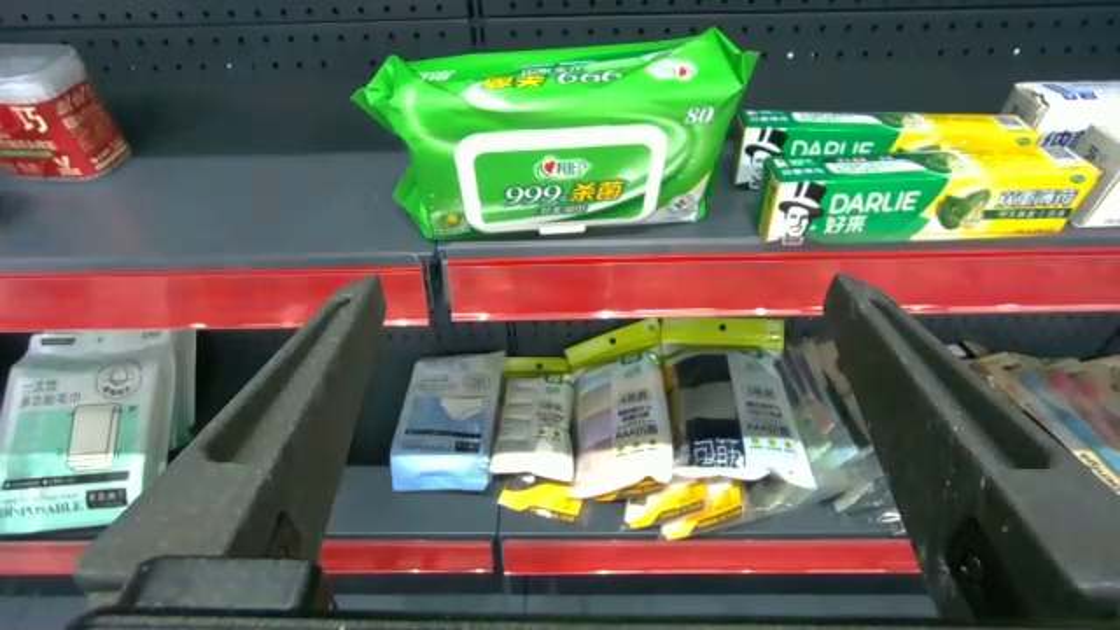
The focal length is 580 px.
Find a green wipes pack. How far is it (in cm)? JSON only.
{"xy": [562, 139], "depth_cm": 29.4}
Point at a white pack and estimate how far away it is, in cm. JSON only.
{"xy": [534, 419], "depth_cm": 71.6}
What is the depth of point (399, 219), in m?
0.391
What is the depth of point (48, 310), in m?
0.381
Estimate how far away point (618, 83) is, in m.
0.290
